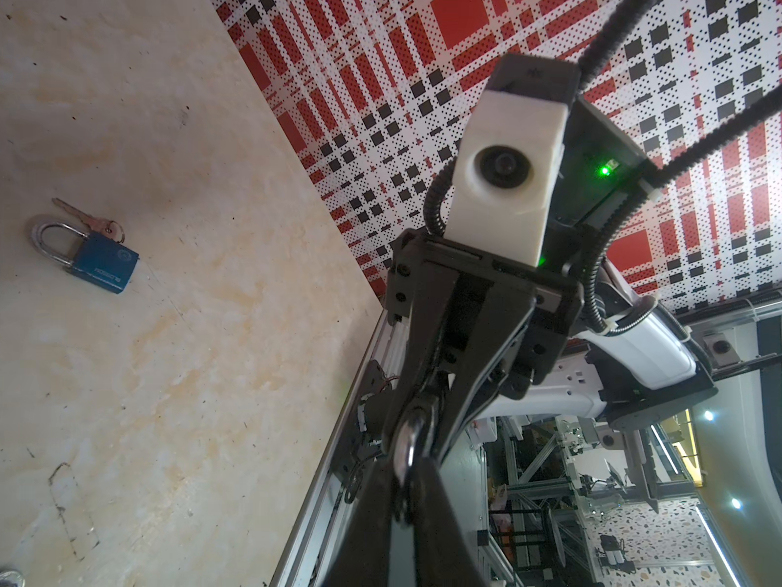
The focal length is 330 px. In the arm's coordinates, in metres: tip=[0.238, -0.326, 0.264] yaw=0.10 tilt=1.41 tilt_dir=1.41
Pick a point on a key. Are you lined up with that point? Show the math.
Key: at (107, 227)
Spot straight below the gripper: (16, 572)
Error right in the image ≈ -0.081 m (measured parallel to the ground, though from here the point appears right of the landing spot)
Error up in the image ≈ 0.206 m
Image right, in the arm's axes = (cos(yaw), sin(yaw)) = (cos(0.10), sin(0.10)) = (0.995, 0.100)
Image up, in the arm's axes = (-sin(yaw), cos(yaw)) = (-0.100, 0.995)
Move = error right × image right + error up × image up = -0.081 × (0.995, 0.100) + 0.206 × (-0.100, 0.995) = (-0.101, 0.197) m
New position = tip + move = (0.238, -0.326) + (-0.101, 0.197) = (0.137, -0.129) m
Length of the move = √((-0.101)² + 0.197²) = 0.221 m
Lined up (within 0.02 m)? 0.221 ≥ 0.02, so no
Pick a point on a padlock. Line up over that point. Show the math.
Padlock: at (103, 261)
Spot straight below the gripper: (16, 572)
Error right in the image ≈ -0.067 m (measured parallel to the ground, though from here the point appears right of the landing spot)
Error up in the image ≈ 0.171 m
Image right, in the arm's axes = (cos(yaw), sin(yaw)) = (cos(0.10), sin(0.10)) = (0.995, 0.100)
Image up, in the arm's axes = (-sin(yaw), cos(yaw)) = (-0.100, 0.995)
Move = error right × image right + error up × image up = -0.067 × (0.995, 0.100) + 0.171 × (-0.100, 0.995) = (-0.084, 0.163) m
New position = tip + move = (0.238, -0.326) + (-0.084, 0.163) = (0.154, -0.163) m
Length of the move = √((-0.084)² + 0.163²) = 0.183 m
Lined up before the move (within 0.02 m)? 0.183 ≥ 0.02, so no
